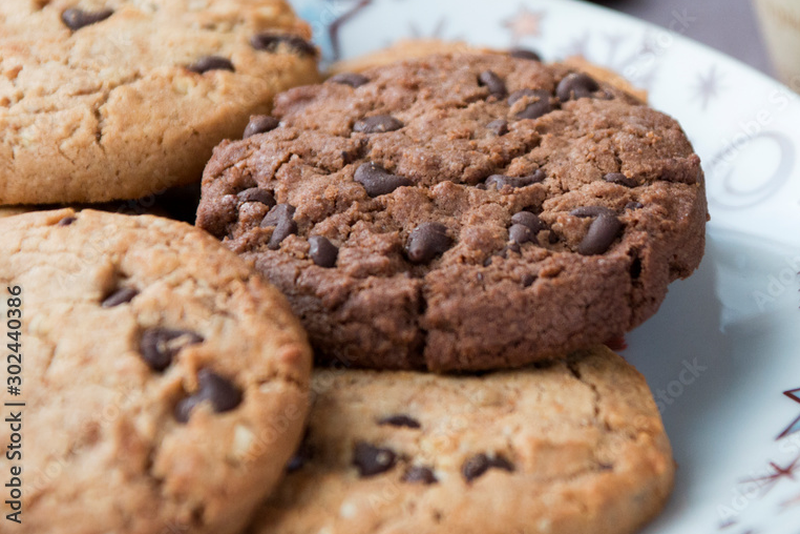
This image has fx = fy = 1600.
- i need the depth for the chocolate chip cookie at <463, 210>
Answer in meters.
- 0.199 m
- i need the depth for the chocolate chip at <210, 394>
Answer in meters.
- 0.171 m
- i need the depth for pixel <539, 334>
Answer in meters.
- 0.185 m
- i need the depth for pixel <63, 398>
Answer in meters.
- 0.172 m
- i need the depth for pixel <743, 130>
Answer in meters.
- 0.238 m
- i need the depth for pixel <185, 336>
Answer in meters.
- 0.177 m
